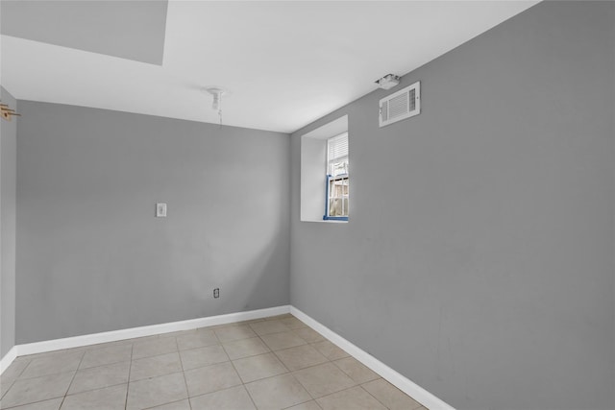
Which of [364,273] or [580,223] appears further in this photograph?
[364,273]

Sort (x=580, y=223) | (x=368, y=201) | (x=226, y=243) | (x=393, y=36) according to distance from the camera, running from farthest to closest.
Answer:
(x=226, y=243) → (x=368, y=201) → (x=393, y=36) → (x=580, y=223)

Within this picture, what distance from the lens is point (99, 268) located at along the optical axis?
11.2 ft

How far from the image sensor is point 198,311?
387 centimetres

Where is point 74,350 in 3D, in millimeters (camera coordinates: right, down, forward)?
(-2256, 1414, 3188)

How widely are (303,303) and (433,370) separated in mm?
2038

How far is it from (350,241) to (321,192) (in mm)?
1241

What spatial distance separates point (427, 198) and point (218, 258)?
2.62m

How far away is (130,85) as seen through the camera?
112 inches

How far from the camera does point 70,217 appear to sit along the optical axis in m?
3.30

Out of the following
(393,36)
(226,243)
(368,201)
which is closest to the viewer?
(393,36)

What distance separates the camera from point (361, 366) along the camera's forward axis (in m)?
2.89

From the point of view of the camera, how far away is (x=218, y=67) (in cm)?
248

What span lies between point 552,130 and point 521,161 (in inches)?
8.0

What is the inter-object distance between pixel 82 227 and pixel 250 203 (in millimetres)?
1793

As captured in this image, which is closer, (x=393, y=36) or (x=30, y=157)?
(x=393, y=36)

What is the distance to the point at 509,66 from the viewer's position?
183 centimetres

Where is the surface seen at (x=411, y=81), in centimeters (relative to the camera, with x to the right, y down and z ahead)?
(79, -94, 250)

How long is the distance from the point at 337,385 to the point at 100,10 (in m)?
2.97

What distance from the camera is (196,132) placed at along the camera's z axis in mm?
3879

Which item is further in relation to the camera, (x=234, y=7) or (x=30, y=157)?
(x=30, y=157)

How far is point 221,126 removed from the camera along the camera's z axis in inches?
159

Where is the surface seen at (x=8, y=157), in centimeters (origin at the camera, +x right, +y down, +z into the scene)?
(-266, -42, 292)
